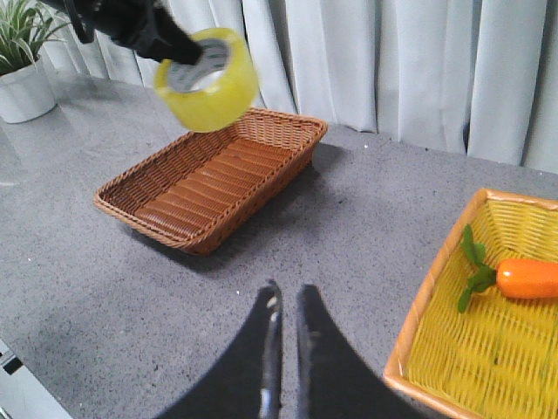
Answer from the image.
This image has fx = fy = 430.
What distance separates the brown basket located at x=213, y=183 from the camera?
About 72.0 cm.
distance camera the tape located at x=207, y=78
About 45.9 cm.
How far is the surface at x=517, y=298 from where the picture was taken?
About 44.4 cm.
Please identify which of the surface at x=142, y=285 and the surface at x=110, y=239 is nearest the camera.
The surface at x=142, y=285.
